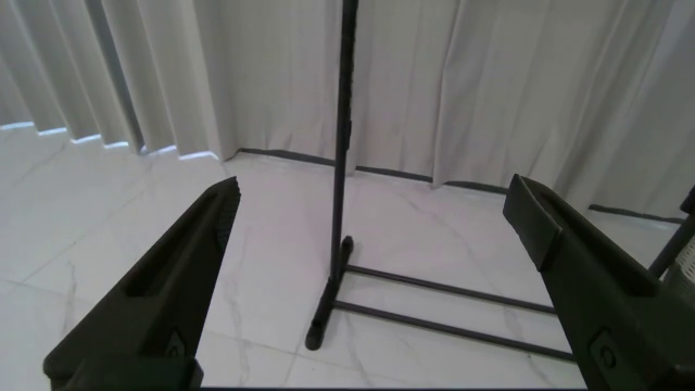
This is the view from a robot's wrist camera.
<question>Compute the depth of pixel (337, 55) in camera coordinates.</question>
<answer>Roughly 53.2 in</answer>
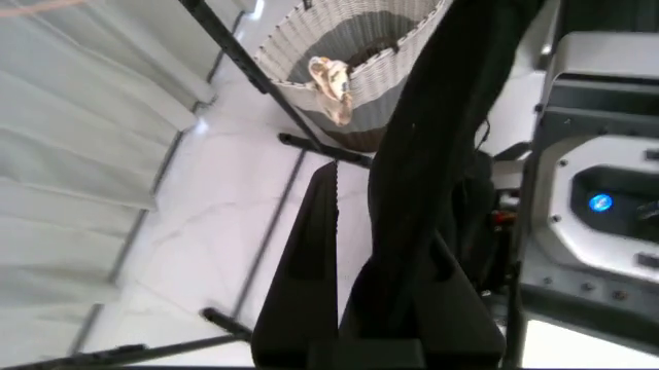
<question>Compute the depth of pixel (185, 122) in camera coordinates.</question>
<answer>Roughly 58.4 in</answer>
